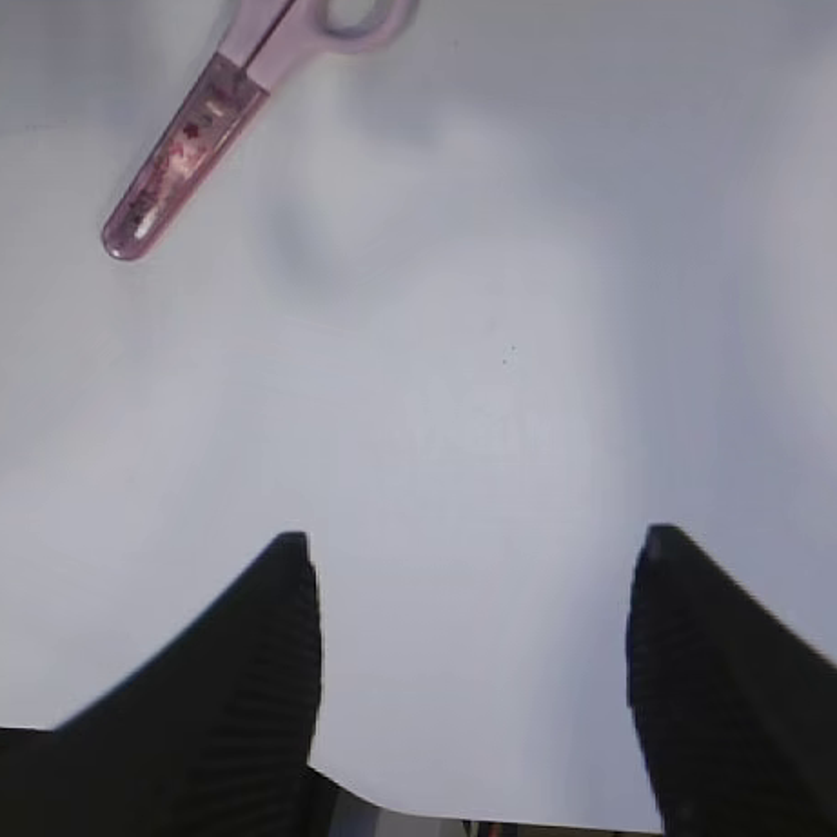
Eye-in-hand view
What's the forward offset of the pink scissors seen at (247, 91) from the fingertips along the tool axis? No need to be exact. 17 cm
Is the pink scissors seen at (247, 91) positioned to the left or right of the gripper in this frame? Left
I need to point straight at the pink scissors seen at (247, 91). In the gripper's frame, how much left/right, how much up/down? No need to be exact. 6 cm left, 4 cm up
